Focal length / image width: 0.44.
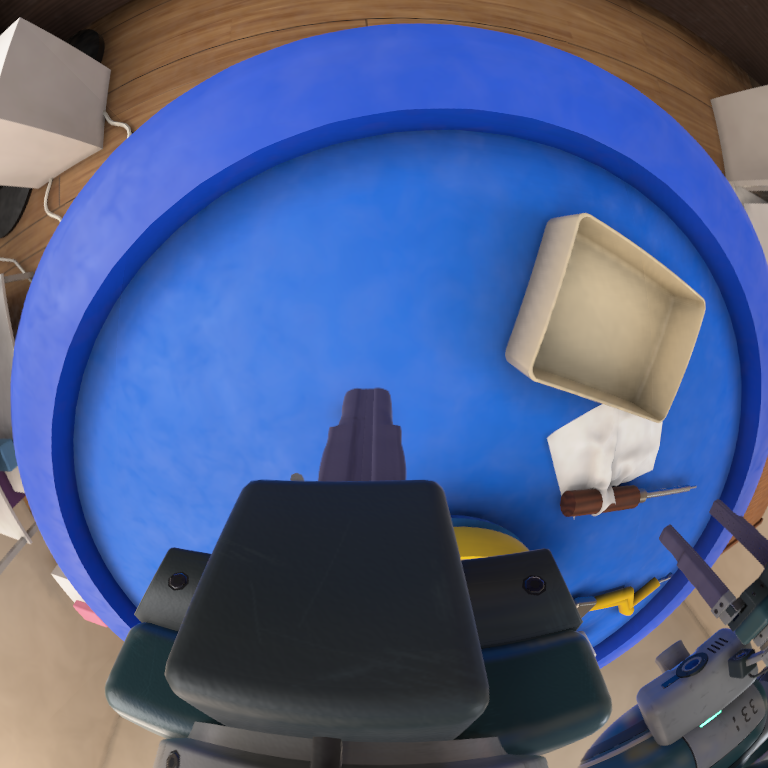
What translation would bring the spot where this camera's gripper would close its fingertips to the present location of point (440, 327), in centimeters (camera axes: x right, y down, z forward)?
(5.2, -5.4, 9.5)

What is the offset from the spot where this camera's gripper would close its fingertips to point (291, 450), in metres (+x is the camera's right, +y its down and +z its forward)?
(-0.074, 0.049, 0.124)

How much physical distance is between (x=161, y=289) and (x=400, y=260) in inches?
7.83

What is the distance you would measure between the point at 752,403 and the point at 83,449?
0.906m

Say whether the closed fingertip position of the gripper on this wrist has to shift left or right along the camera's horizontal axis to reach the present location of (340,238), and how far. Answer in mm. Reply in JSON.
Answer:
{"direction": "left", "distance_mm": 24}

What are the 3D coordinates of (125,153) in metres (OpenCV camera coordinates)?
(-0.186, -0.166, 0.155)

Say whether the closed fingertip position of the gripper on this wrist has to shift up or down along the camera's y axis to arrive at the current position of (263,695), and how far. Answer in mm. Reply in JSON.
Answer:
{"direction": "down", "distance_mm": 17}

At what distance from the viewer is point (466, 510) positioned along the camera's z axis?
329 mm

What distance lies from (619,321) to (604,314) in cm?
2.2

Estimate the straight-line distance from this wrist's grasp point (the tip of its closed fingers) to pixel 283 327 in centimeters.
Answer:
12.4

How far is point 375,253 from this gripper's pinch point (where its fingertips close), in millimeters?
129

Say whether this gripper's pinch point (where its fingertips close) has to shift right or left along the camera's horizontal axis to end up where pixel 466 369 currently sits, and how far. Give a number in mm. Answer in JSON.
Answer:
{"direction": "right", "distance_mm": 76}

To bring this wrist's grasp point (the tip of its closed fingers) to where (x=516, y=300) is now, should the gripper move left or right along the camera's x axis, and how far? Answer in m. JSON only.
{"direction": "right", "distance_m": 0.116}

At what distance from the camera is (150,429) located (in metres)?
0.278

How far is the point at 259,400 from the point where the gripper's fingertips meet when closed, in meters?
0.144

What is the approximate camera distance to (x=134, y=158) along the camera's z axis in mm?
156

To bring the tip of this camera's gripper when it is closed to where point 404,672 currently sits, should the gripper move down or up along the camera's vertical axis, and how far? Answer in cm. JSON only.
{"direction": "down", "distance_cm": 1.5}

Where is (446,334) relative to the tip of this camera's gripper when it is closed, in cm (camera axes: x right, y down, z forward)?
(5.7, -4.9, 9.7)

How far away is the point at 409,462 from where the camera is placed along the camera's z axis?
30.3 cm

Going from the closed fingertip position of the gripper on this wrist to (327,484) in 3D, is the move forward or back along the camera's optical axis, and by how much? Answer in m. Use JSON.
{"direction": "back", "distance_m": 0.120}
